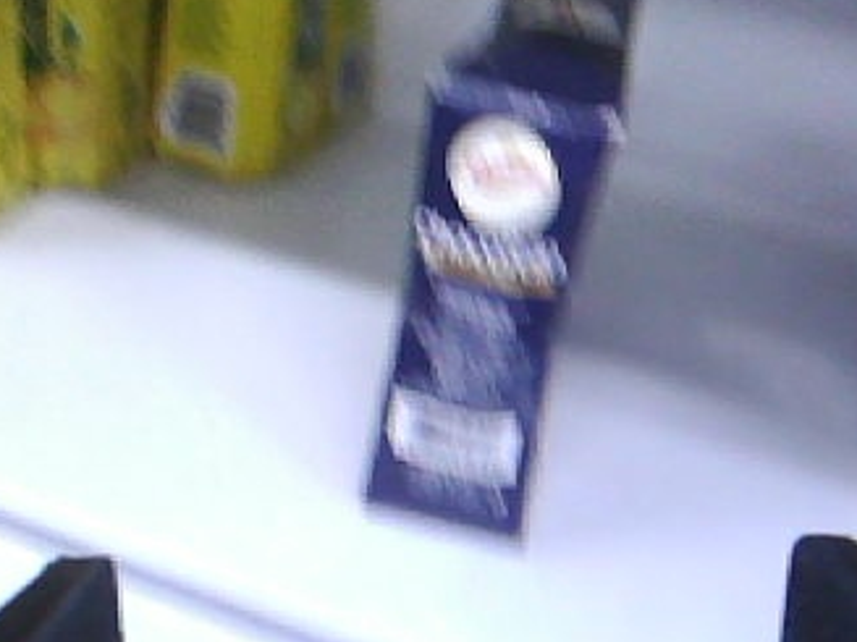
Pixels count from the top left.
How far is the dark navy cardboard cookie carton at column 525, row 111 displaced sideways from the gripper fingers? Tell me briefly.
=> Best guess: 1.8 cm to the right.
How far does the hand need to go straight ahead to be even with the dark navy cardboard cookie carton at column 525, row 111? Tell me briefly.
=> About 17.1 cm.
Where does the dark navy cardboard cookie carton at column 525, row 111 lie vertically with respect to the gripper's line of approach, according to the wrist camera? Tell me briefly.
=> Should be 1.3 cm up.
